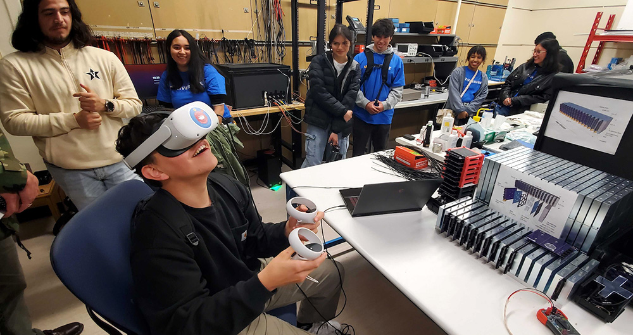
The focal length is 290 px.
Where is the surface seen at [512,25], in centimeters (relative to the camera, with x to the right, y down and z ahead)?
(369, -267, 549)

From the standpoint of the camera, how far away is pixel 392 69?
2.77 metres

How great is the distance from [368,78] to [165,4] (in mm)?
2011

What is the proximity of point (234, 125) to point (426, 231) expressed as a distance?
1.67 metres

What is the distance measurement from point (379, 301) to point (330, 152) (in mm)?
1420

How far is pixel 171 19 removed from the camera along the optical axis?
276 centimetres

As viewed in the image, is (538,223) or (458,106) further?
(458,106)

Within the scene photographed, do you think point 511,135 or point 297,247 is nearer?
point 297,247

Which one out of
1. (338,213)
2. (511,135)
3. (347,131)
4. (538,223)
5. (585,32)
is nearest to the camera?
(538,223)

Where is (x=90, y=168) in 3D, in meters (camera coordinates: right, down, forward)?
(-1.21, 0.00, 1.56)

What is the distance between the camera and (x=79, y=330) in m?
1.56

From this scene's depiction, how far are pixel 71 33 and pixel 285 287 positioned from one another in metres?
1.61

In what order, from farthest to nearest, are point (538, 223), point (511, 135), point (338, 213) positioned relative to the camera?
1. point (511, 135)
2. point (338, 213)
3. point (538, 223)

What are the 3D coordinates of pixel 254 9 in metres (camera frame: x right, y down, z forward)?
(-0.66, -1.67, 3.09)

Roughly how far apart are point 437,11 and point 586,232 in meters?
4.37

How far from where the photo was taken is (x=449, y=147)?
1.86 metres

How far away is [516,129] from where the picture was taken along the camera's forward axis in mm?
2377

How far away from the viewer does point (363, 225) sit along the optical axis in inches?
48.9

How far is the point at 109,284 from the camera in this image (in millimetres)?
793

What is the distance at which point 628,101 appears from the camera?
1004 millimetres

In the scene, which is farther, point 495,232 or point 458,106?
point 458,106

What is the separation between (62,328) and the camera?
1534 millimetres

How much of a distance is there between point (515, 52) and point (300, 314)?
6.63 m
